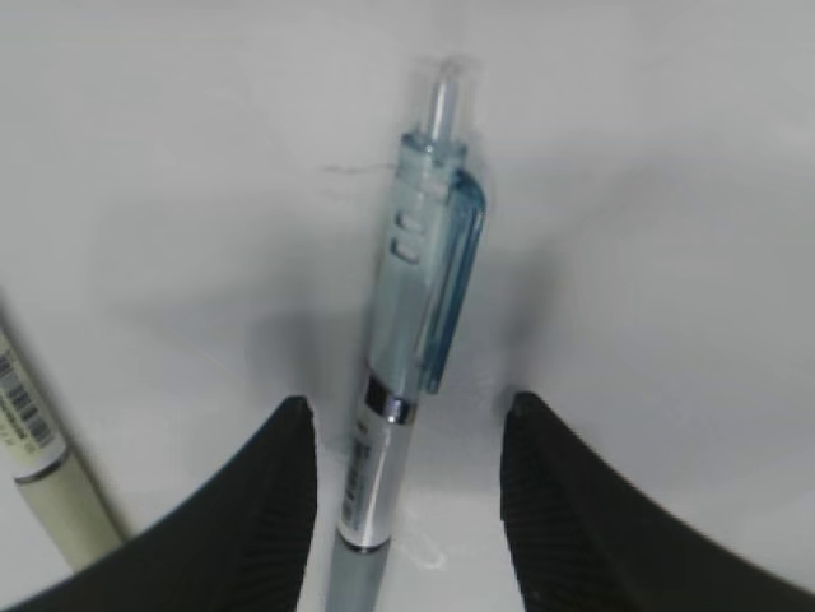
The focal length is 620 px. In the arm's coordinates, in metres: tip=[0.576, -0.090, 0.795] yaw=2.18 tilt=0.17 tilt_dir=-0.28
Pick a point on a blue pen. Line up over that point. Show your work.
Blue pen: at (409, 346)
Spot straight below the gripper: (404, 413)
Error right in the picture ≈ 0.001 m
Error up in the picture ≈ 0.017 m
Picture right, in the arm's axes = (cos(yaw), sin(yaw)) = (cos(2.18), sin(2.18)) = (-0.572, 0.820)
Picture up, in the arm's axes = (-sin(yaw), cos(yaw)) = (-0.820, -0.572)
Move = error right × picture right + error up × picture up = 0.001 × (-0.572, 0.820) + 0.017 × (-0.820, -0.572) = (-0.015, -0.009) m
New position = tip + move = (0.576, -0.090) + (-0.015, -0.009) = (0.561, -0.099) m
Length of the move = √((-0.015)² + (-0.009)²) = 0.017 m
Lined up already (within 0.02 m)? 0.017 < 0.02, so yes
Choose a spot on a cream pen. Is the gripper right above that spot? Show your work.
Cream pen: at (38, 472)
Spot straight below the gripper: (404, 413)
Error right in the picture ≈ -0.074 m
Error up in the picture ≈ -0.017 m
Picture right, in the arm's axes = (cos(yaw), sin(yaw)) = (cos(2.18), sin(2.18)) = (-0.572, 0.820)
Picture up, in the arm's axes = (-sin(yaw), cos(yaw)) = (-0.820, -0.572)
Move = error right × picture right + error up × picture up = -0.074 × (-0.572, 0.820) + (-0.017) × (-0.820, -0.572) = (0.056, -0.051) m
New position = tip + move = (0.576, -0.090) + (0.056, -0.051) = (0.632, -0.141) m
Length of the move = √(0.056² + (-0.051)²) = 0.076 m
Lined up (within 0.02 m)? 0.076 ≥ 0.02, so no
